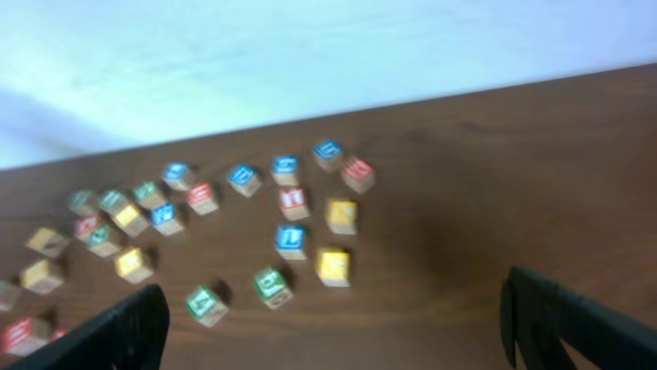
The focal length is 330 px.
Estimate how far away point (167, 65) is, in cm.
50.2
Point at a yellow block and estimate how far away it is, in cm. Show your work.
Pixel: (343, 207)
Edges: (330, 212), (355, 212)
Size in the image = 355 − 330 = 25 px
Physical size ≈ 3.3 cm
Distance = focal length × physical size / size in the image = 330 × 3.3 / 25 = 43.6 cm
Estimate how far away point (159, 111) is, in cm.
57.2
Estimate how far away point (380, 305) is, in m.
0.380
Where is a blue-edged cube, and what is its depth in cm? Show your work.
Pixel: (244, 181)
Edges: (233, 168), (255, 190)
Size in the image = √((255 − 233)² + (190 − 168)²) = 31 px
Physical size ≈ 4.9 cm
Distance = focal length × physical size / size in the image = 330 × 4.9 / 31 = 52.2 cm
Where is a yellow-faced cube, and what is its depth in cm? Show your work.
Pixel: (334, 257)
Edges: (332, 286), (333, 249)
Size in the image = √((333 − 332)² + (286 − 249)²) = 37 px
Physical size ≈ 4.4 cm
Distance = focal length × physical size / size in the image = 330 × 4.4 / 37 = 39.2 cm
